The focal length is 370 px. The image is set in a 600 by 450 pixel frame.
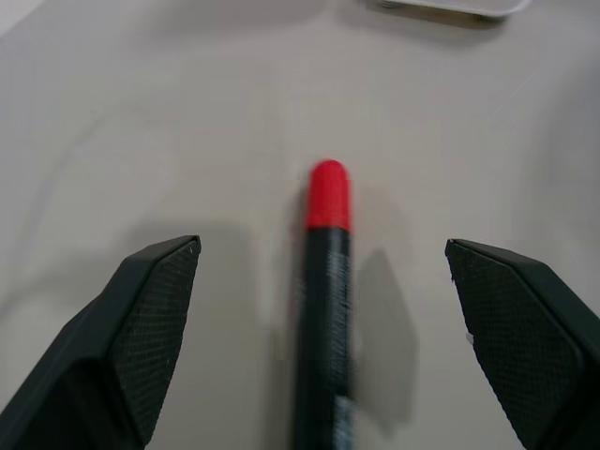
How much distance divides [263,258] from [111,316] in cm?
9.1

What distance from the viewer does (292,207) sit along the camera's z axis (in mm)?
162

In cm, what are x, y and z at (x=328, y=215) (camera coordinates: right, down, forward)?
(1.1, -0.5, 14.3)

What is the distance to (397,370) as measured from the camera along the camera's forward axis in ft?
0.403

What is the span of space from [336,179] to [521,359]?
9.8 centimetres

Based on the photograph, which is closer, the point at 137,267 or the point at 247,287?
the point at 137,267

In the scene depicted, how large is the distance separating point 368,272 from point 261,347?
0.049 m

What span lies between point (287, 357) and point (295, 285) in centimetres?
2.7

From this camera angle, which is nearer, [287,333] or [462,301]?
[462,301]

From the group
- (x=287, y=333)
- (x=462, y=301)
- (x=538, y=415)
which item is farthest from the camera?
(x=287, y=333)

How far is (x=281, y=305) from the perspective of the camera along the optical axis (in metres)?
0.141

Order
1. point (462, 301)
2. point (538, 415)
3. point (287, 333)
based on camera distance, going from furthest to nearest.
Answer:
point (287, 333), point (462, 301), point (538, 415)

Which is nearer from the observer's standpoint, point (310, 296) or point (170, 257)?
point (170, 257)

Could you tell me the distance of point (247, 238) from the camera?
15.6 centimetres

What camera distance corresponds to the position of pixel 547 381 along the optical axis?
0.208 ft

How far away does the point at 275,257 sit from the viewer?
0.494ft

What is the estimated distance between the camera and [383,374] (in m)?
0.123

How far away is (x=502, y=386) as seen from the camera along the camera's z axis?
76mm

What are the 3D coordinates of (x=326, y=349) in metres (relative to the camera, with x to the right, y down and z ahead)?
(0.009, 0.039, 0.119)

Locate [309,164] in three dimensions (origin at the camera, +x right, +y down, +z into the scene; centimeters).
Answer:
(0.5, -3.0, 17.4)

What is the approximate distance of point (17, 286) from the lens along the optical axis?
156 millimetres

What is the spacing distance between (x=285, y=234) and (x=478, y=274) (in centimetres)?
8.5

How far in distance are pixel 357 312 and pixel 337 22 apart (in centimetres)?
18.4
